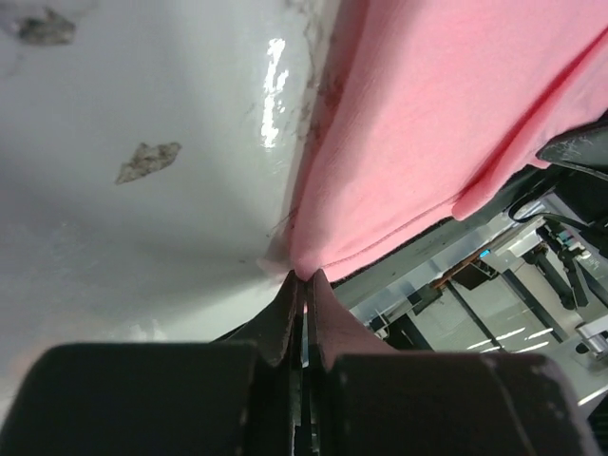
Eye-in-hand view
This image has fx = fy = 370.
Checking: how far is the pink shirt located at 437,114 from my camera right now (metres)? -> Approx. 0.101 m.
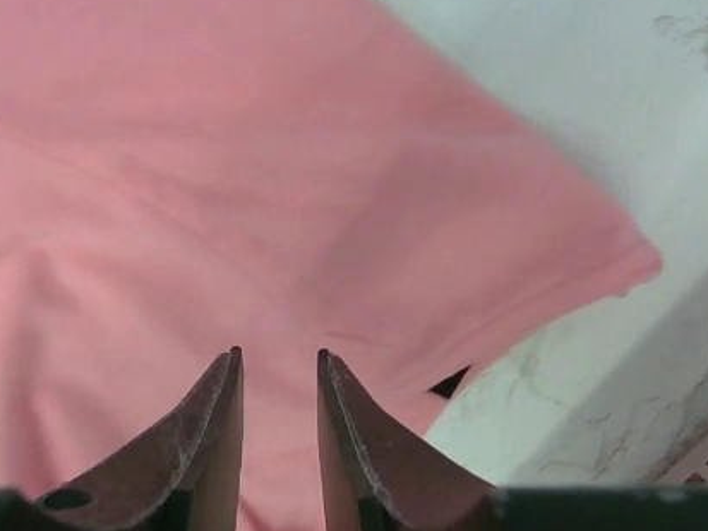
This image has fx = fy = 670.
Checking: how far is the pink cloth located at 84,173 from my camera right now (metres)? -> Approx. 0.183 m.
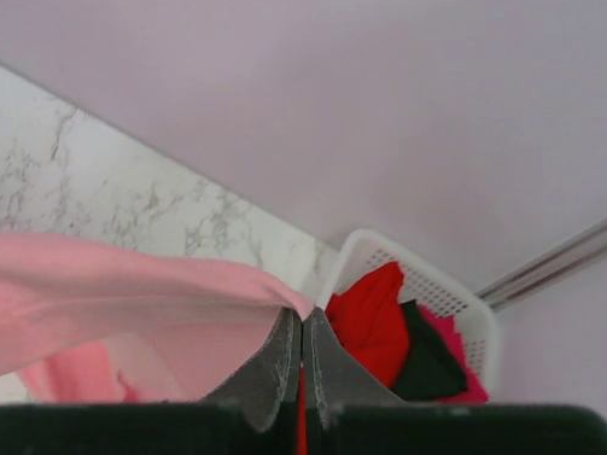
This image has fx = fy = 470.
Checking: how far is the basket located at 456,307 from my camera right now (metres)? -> Approx. 0.696 m.
